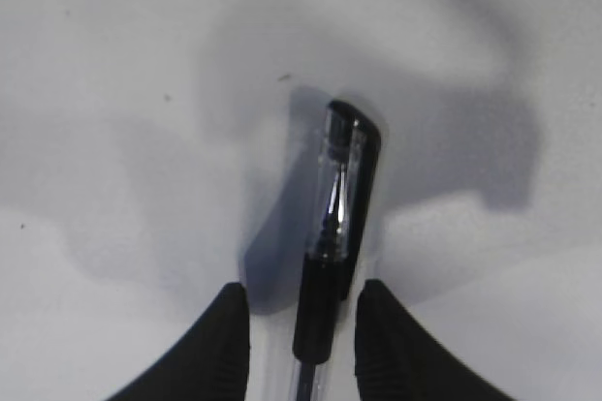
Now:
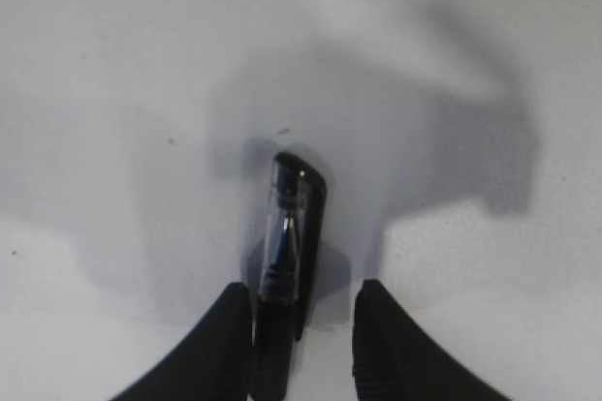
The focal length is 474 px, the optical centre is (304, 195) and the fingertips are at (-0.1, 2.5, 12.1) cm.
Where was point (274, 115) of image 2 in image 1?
[274, 61]
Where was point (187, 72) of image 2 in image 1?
[178, 20]
